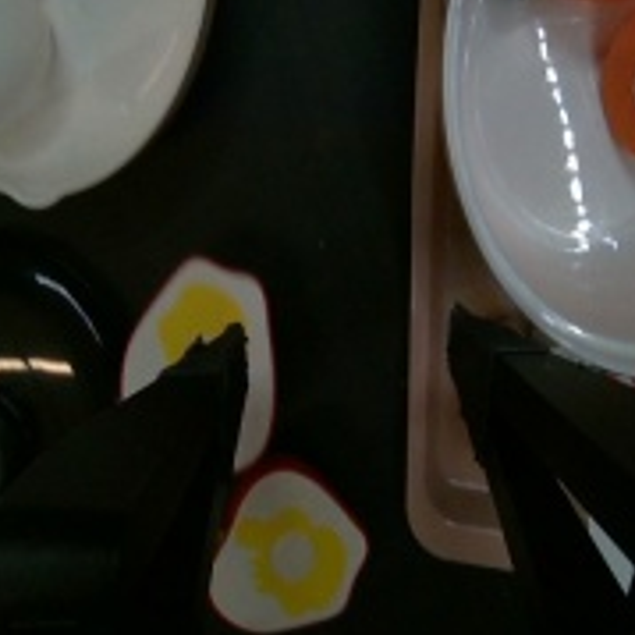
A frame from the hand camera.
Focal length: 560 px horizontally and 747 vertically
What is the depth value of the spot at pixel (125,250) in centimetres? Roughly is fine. approximately 21 centimeters
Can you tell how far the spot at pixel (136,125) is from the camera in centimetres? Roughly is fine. approximately 17 centimeters
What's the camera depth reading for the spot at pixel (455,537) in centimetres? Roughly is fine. approximately 21 centimeters
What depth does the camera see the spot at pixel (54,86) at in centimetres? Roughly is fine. approximately 19 centimeters
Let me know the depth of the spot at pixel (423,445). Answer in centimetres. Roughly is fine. approximately 21 centimeters
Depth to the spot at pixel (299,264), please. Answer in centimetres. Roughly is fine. approximately 21 centimeters
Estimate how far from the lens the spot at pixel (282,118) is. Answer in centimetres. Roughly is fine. approximately 20 centimeters
